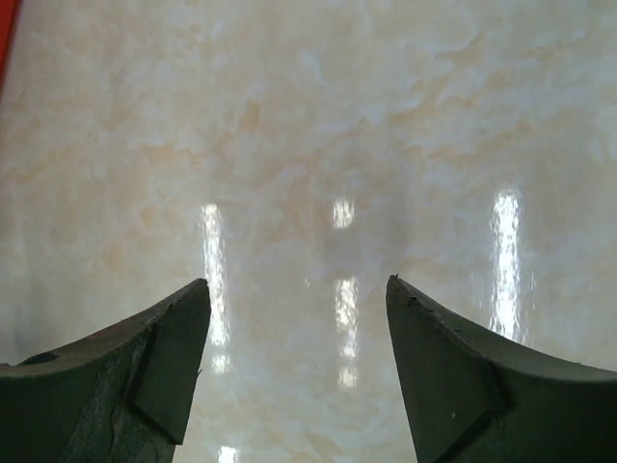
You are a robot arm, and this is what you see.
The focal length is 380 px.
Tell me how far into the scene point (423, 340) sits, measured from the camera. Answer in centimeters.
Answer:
about 10.5 cm
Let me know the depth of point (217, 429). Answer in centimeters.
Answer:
about 29.0 cm
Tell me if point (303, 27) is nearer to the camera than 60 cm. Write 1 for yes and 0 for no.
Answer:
1
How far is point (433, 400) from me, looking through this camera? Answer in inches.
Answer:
about 3.8 in
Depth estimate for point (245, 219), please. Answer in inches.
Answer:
about 10.6 in
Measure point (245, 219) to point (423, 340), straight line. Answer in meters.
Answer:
about 0.185 m
